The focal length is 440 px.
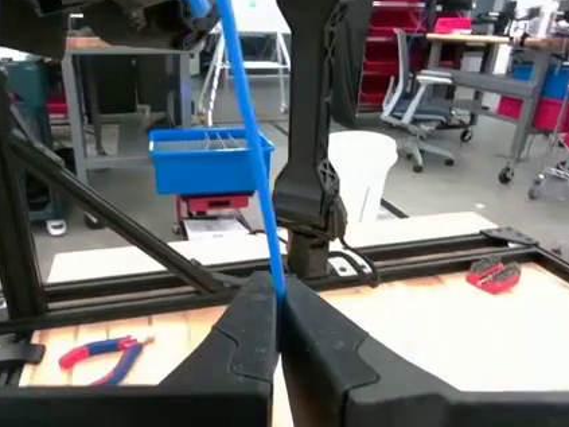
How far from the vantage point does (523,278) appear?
658 mm

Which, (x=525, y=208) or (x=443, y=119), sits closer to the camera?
(x=525, y=208)

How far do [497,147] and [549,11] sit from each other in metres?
1.327

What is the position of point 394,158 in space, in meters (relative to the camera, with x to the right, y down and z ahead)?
(0.429, -0.218, 1.787)

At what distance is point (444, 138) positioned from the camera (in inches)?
167.42

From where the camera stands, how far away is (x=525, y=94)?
10.330 feet

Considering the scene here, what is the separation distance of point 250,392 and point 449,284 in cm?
64.4

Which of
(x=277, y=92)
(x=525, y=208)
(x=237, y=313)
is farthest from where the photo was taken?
(x=277, y=92)

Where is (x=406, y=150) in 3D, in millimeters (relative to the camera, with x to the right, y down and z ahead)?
(973, -510, 3655)

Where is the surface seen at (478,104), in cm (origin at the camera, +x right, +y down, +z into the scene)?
(148.6, -84.5, 356.2)

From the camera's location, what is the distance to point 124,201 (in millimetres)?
2540

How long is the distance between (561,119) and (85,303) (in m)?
3.287

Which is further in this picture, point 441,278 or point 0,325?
point 441,278

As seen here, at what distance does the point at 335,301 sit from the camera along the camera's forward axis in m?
0.578

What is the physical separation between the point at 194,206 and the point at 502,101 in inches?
103.90

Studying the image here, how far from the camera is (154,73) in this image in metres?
2.967

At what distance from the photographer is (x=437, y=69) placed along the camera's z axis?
144.06 inches

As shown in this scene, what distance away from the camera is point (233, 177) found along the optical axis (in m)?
1.921

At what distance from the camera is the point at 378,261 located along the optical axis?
65.5cm

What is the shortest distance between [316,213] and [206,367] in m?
0.476

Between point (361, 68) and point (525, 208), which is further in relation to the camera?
point (361, 68)

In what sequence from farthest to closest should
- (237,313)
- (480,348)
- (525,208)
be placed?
(525,208), (480,348), (237,313)

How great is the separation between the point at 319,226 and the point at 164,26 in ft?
1.175
